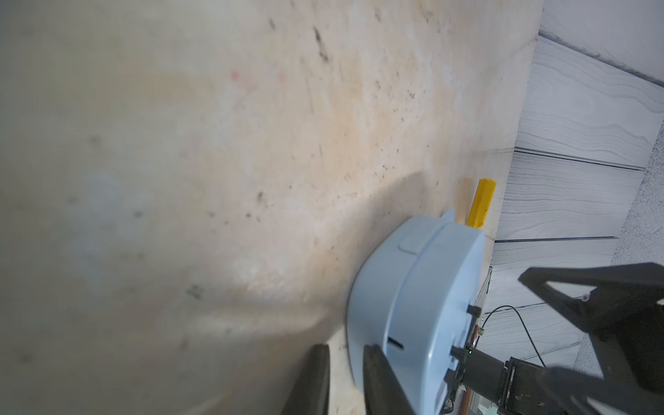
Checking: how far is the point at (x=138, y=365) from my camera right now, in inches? 1.8in.
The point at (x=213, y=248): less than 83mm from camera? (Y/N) Y.
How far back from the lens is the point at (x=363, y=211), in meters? 0.096m.
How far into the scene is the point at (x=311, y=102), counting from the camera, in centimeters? 6.4cm.
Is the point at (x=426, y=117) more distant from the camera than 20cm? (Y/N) N.
